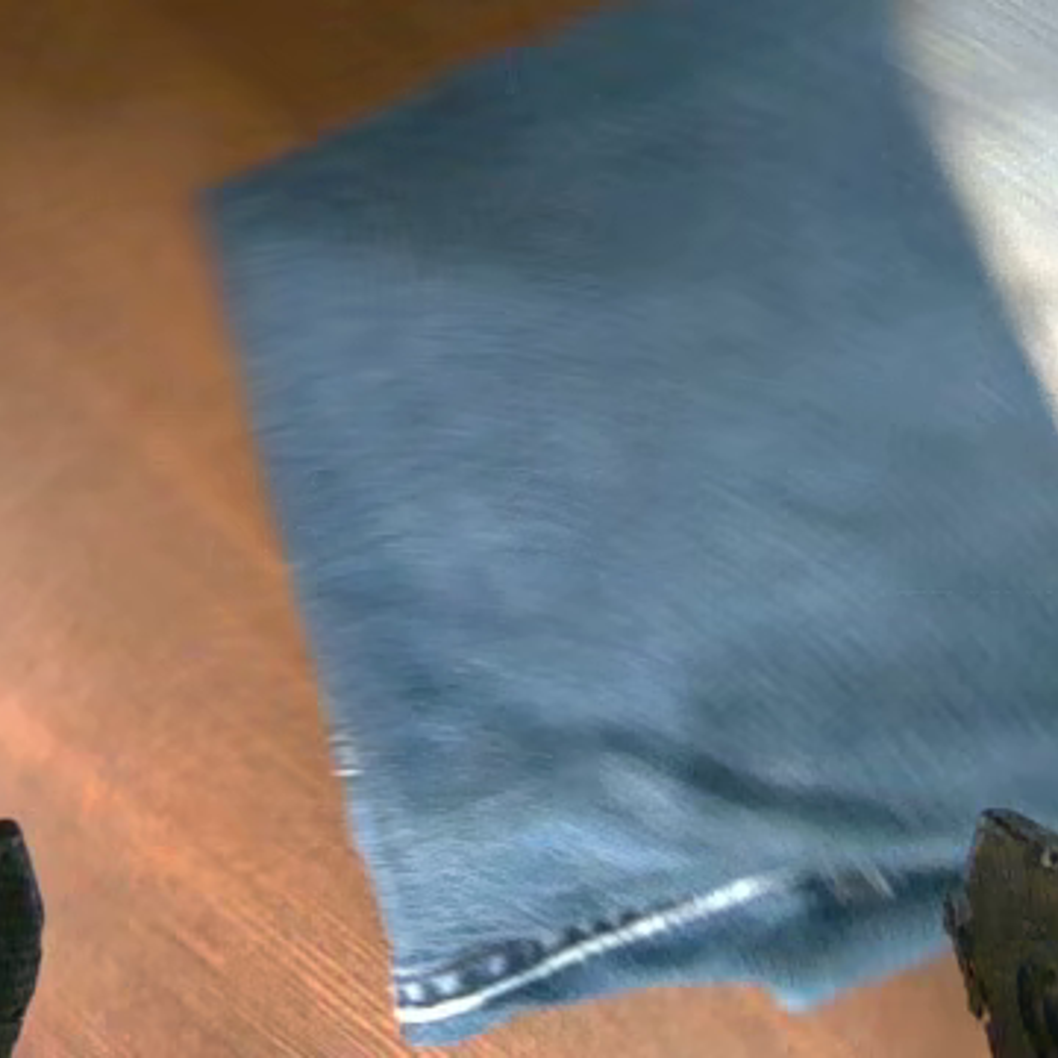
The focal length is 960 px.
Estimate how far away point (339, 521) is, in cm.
22.8
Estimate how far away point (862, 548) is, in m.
0.204
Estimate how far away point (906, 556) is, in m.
0.202
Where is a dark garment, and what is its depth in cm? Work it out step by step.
Position in the image: (724, 630)
Edges: (312, 640), (1042, 395)
Span in pixels = sqrt((1042 - 312)^2 + (640 - 395)^2) = 770 px
Physical span ≈ 17.9 cm
Depth = focal length * physical span / span in pixels = 960 * 17.9 / 770 = 22.3 cm
